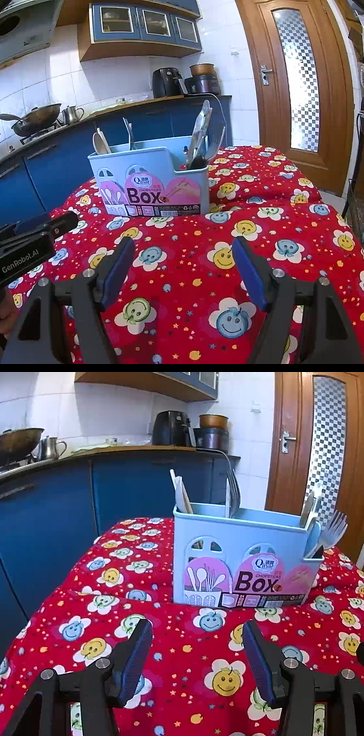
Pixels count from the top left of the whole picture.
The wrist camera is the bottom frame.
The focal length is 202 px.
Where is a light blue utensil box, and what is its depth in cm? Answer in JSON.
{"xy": [246, 557], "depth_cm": 20.7}
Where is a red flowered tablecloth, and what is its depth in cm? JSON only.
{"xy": [181, 652], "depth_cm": 18.4}
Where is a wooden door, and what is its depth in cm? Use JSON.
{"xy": [324, 446], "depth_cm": 102.9}
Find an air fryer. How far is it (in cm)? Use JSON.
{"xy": [171, 428], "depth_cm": 100.8}
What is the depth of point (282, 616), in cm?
22.8
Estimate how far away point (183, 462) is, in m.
0.939
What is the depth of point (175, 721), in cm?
12.4
